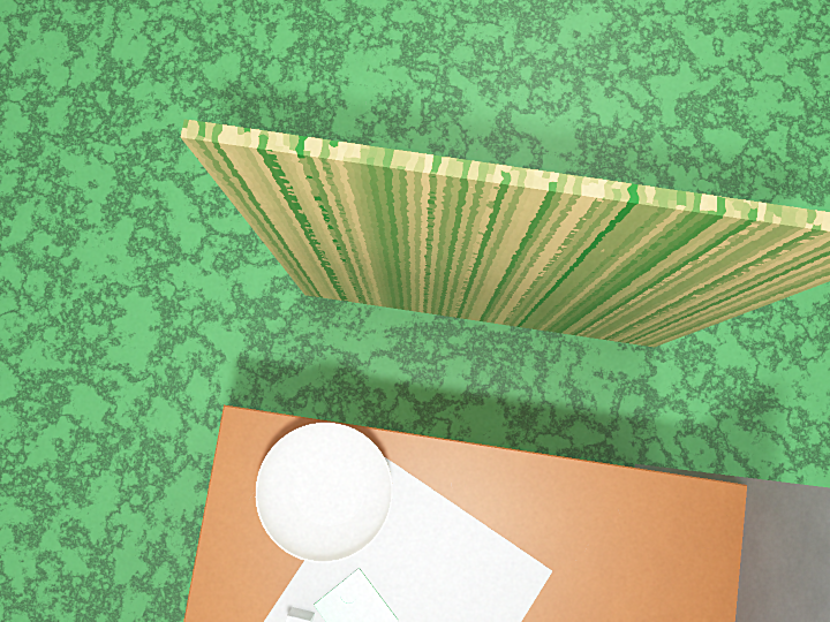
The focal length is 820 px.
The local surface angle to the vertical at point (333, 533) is 51 deg.
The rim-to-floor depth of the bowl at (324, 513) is 2.8 inches.
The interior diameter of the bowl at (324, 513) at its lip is 6.9 inches.
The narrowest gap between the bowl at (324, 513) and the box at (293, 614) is 3.0 inches.
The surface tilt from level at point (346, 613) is 0 deg.
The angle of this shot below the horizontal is 81 deg.
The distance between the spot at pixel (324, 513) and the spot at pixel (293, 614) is 5.3 inches.
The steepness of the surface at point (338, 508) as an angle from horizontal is 0 deg.
